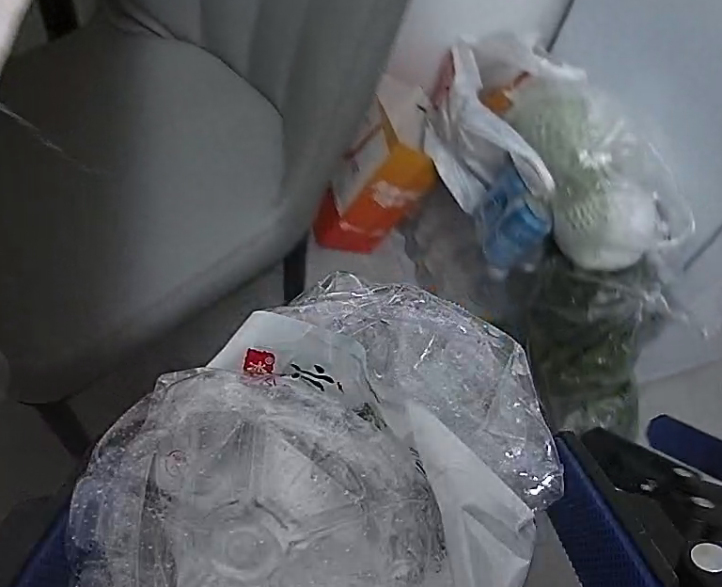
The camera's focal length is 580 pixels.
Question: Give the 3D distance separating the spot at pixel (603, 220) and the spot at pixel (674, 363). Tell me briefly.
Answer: roughly 49.1 cm

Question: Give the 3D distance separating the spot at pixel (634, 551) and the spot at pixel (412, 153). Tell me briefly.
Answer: roughly 84.2 cm

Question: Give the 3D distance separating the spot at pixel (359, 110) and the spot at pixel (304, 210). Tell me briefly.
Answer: roughly 12.3 cm

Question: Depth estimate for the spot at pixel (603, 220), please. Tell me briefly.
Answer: Approximately 70.8 cm.

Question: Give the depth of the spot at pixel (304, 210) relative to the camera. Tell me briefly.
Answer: 54.5 cm from the camera.

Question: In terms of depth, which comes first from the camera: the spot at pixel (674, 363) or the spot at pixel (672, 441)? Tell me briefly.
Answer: Closer: the spot at pixel (672, 441)

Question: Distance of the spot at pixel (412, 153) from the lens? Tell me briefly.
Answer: 87.8 cm, roughly.

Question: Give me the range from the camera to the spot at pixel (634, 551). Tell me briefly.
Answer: About 7.6 cm from the camera.

